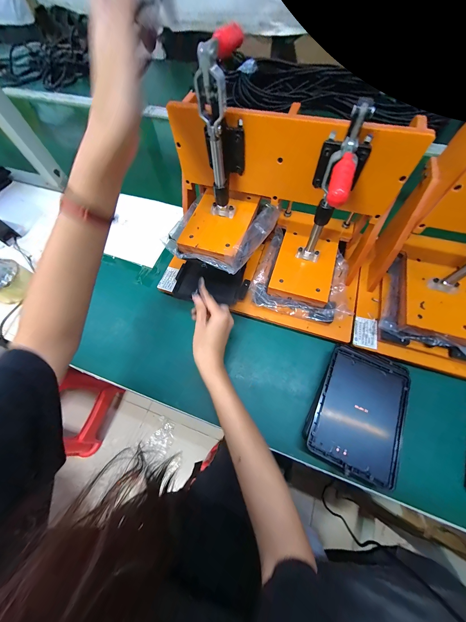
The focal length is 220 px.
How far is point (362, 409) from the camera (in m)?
0.330
